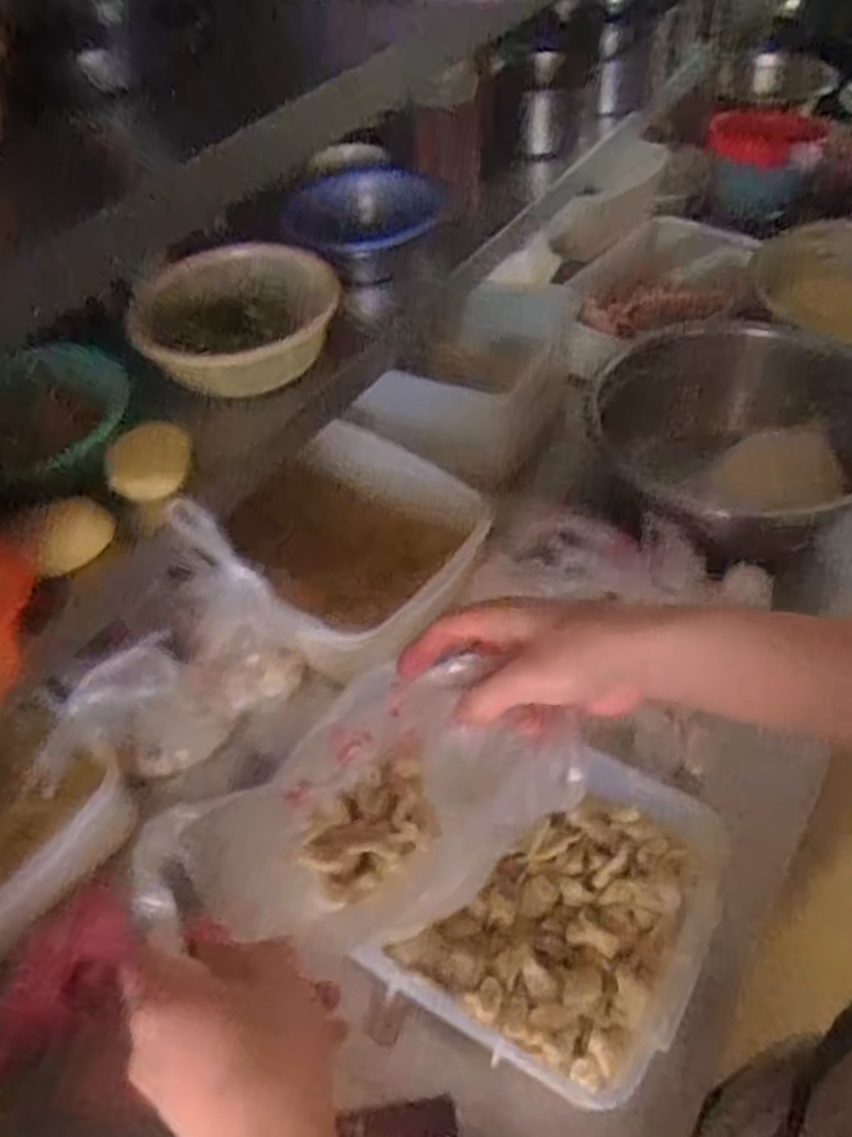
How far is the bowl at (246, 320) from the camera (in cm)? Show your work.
Edges: (125, 319), (333, 319)
Actual size: about 18.4 cm
Size in the image = 333 - 125 = 208 px
Focal length: about 830 px
Distance from the camera = focal length * actual size / size in the image = 830 * 18.4 / 208 = 73.4 cm
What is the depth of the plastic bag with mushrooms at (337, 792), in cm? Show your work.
Edges: (175, 948), (508, 724)
Actual size: about 21.5 cm
Size in the image = sqrt((508 - 175)^2 + (948 - 724)^2) = 401 px
Distance from the camera = focal length * actual size / size in the image = 830 * 21.5 / 401 = 44.5 cm
